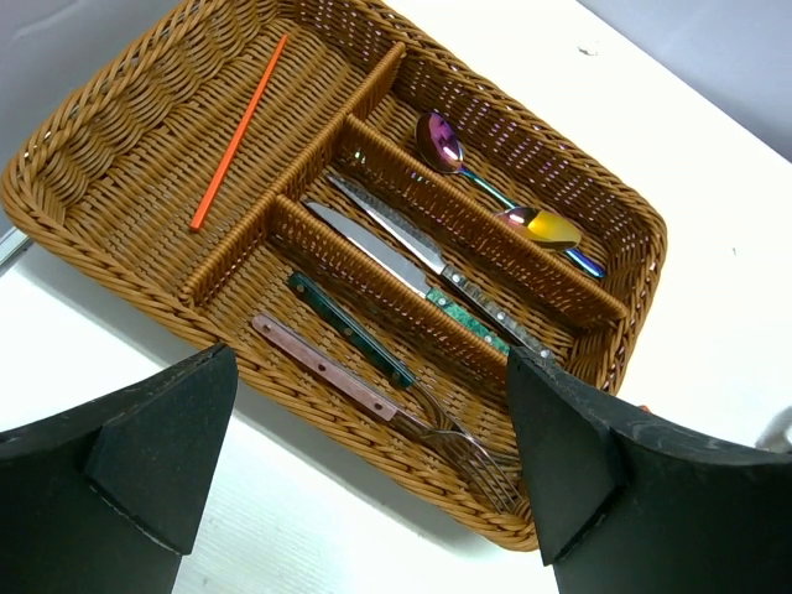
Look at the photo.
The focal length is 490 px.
### In this image, is the chopstick less than 5 inches from the tips of the fingers? Return a boolean.
False

